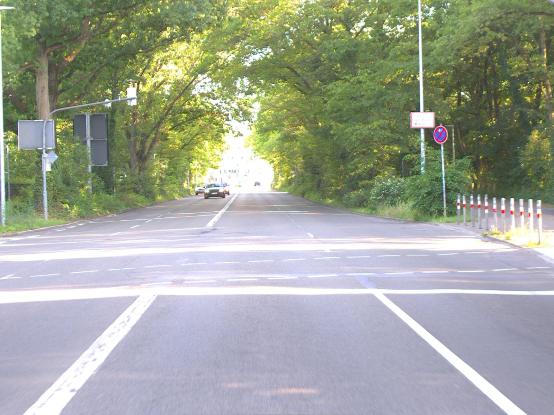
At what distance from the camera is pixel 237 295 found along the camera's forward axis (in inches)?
628

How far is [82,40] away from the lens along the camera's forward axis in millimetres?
53471

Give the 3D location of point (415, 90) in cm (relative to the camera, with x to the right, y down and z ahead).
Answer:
(661, -556, 5682)

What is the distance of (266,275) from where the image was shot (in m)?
19.1

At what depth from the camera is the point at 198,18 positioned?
61448 mm

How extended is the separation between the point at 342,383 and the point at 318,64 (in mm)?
57629

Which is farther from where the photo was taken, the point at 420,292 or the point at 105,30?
the point at 105,30

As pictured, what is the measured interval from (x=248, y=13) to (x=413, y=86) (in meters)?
15.7

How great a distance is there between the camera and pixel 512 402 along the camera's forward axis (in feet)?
27.1

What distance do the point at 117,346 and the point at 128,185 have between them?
65.3 meters

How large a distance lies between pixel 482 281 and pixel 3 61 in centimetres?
3381

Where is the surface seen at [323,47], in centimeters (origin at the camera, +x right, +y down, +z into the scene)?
(276, -951, 7097)

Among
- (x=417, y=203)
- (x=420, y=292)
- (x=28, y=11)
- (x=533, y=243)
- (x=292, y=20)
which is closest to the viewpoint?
(x=420, y=292)

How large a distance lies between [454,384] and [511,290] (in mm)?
8410

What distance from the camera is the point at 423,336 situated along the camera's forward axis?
11.7 m

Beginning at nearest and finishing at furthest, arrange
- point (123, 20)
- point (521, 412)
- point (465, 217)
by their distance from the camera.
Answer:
point (521, 412) < point (465, 217) < point (123, 20)

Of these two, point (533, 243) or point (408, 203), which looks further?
point (408, 203)

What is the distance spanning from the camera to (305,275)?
19122 mm

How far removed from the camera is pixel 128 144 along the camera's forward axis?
7857 cm

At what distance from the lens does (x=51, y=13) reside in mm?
49843

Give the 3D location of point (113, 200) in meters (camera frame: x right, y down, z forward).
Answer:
(-9.11, -0.40, 65.93)

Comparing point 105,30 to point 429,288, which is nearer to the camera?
point 429,288

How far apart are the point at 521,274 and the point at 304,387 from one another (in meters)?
11.4
